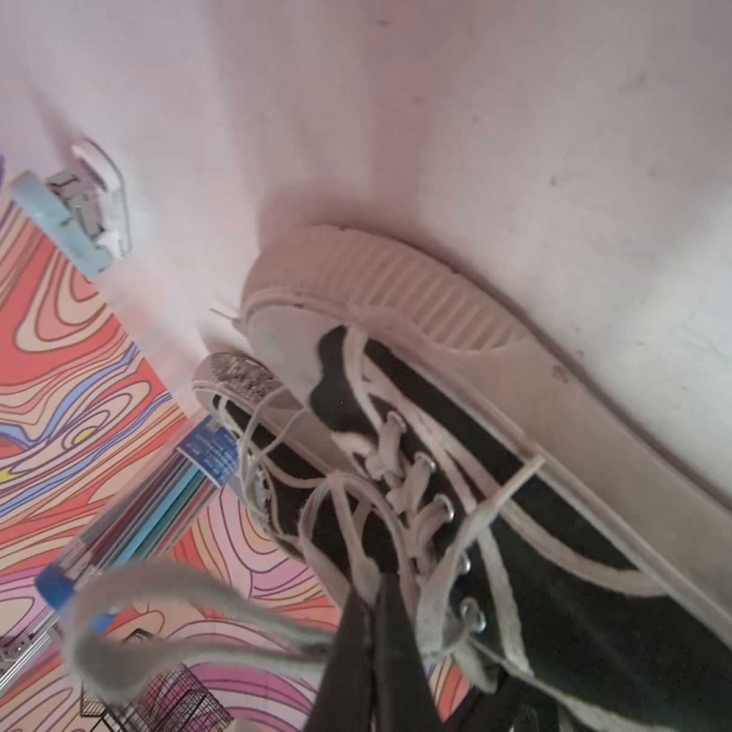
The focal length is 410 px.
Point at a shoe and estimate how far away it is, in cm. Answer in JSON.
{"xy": [600, 581], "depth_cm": 11.1}
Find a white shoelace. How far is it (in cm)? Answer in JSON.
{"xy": [405, 516], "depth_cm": 15.8}
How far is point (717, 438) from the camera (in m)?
0.119
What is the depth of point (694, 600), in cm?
11.0
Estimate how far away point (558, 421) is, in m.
0.121
